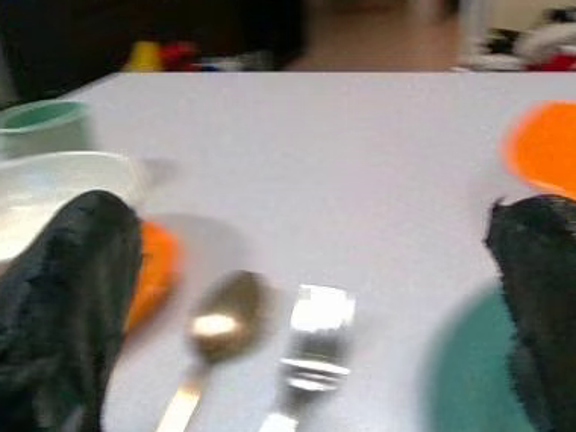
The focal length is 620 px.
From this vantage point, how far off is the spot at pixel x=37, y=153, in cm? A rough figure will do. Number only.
48
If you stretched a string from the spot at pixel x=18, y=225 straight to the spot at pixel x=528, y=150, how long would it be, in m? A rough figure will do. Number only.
0.35
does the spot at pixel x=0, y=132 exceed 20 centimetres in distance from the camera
Yes.
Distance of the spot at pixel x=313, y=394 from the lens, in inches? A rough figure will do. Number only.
12
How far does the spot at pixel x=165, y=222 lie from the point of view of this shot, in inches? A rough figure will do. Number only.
19
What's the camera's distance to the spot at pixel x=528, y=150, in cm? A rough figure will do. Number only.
41
